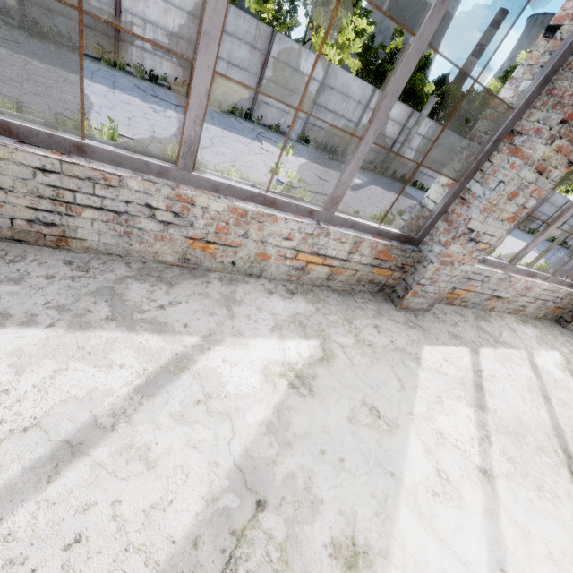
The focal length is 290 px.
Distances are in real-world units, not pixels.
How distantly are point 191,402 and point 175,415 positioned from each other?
111 mm

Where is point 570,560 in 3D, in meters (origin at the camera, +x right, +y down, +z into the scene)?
(1.88, 1.81, 1.89)

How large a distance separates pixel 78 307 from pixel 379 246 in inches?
104

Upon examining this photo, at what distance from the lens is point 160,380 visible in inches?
67.4

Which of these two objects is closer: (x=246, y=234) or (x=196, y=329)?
(x=196, y=329)

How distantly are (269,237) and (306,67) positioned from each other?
613 inches

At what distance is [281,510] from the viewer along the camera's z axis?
1.46 meters

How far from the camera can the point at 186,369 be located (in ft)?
6.00

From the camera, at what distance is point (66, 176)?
1.83 metres

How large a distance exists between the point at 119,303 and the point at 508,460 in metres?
3.26

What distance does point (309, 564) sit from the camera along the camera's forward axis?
1.34 metres

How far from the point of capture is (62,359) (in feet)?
5.19

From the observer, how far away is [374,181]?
1569cm

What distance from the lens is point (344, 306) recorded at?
3.08 m

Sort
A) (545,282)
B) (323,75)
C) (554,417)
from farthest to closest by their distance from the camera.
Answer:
(323,75) → (545,282) → (554,417)

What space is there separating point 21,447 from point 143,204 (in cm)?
154

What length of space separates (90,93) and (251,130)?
6412mm

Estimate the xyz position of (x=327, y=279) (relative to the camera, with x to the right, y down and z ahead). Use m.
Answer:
(0.45, -0.07, 3.13)

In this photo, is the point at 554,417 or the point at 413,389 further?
the point at 554,417

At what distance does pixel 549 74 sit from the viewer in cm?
232

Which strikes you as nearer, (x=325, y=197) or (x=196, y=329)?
(x=196, y=329)

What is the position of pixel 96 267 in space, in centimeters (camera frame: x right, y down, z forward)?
(-143, -14, 215)

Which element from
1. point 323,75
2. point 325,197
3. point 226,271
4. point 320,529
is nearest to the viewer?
point 320,529
